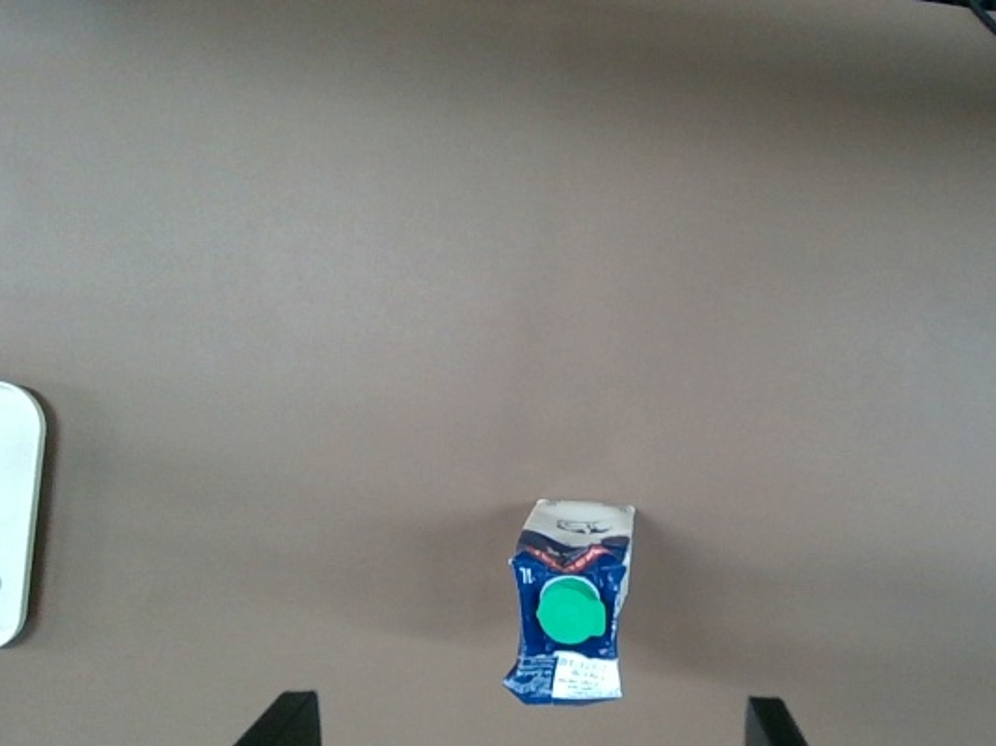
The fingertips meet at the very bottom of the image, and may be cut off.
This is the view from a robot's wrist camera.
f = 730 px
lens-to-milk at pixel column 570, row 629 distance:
14.8 inches.
